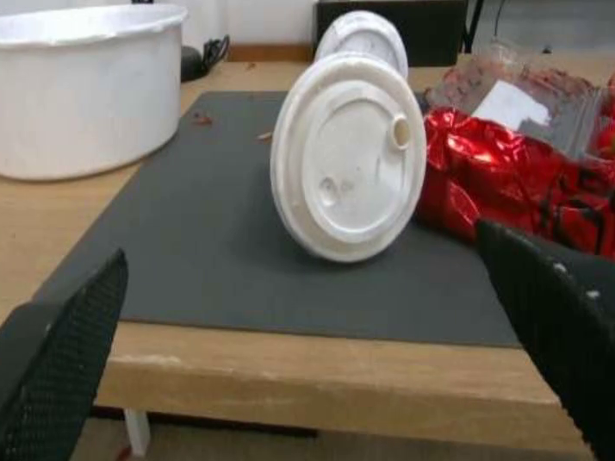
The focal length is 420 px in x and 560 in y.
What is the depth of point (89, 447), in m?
1.122
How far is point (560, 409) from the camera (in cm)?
16.7
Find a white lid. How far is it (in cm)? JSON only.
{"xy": [348, 139], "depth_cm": 22.2}
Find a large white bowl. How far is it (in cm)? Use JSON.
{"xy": [70, 93], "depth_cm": 32.9}
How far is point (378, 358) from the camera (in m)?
0.191
